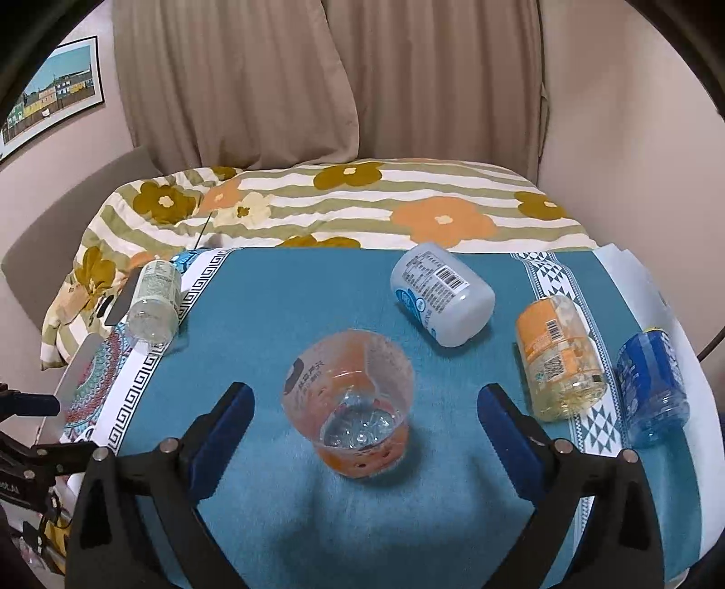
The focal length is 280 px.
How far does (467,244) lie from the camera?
64.4 centimetres

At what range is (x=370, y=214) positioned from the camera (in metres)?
0.774

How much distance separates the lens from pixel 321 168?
1058 mm

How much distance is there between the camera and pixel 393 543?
0.415 feet

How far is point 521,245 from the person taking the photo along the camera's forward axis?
2.022 feet

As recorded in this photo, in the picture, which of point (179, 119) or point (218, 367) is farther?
point (179, 119)

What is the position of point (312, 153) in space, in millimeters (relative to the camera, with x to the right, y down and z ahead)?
(-251, -766, 1202)

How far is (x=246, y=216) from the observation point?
0.888 metres

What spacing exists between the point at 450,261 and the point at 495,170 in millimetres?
1134

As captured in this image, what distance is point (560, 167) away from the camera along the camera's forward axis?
888 millimetres

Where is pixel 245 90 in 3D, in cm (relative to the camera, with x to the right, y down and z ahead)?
(-57.5, -106.7, 95.4)

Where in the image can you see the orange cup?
(349, 404)

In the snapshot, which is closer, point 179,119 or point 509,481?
point 509,481

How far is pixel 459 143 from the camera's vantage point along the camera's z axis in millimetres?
1152

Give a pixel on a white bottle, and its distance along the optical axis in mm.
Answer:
(442, 299), 197 mm

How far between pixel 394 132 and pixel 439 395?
1327 mm

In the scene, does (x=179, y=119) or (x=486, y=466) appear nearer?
(x=486, y=466)

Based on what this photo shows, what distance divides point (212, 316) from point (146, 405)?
0.127 metres

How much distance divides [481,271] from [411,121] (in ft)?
3.876
